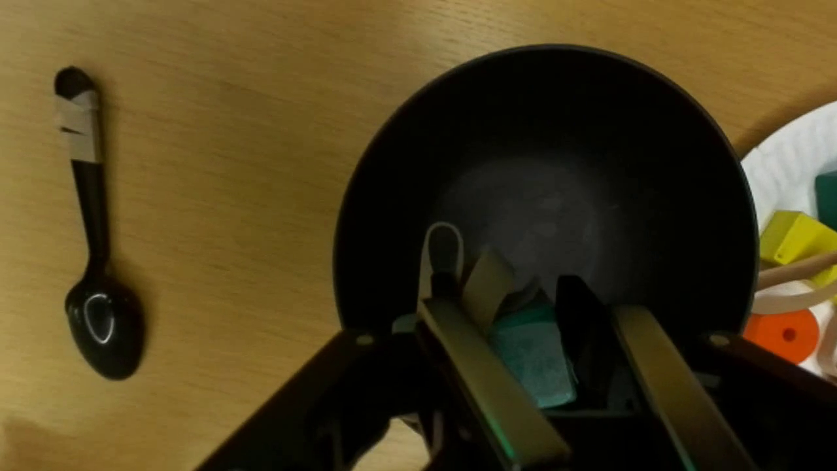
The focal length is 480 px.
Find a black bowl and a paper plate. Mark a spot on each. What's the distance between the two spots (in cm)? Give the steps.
Black bowl: pixel (550, 149), depth ~ 24.4 cm
Paper plate: pixel (794, 156), depth ~ 24.8 cm
Gap in the image plane ~ 12.7 cm
Depth gap = 24.8 - 24.4 = 0.4 cm
Total distance = sqrt(gap in the image plane**2 + depth gap**2) = sqrt(12.7**2 + 0.4**2) = 12.7 cm
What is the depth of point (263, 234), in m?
0.25
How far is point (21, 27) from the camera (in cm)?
23.6
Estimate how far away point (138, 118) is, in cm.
24.3
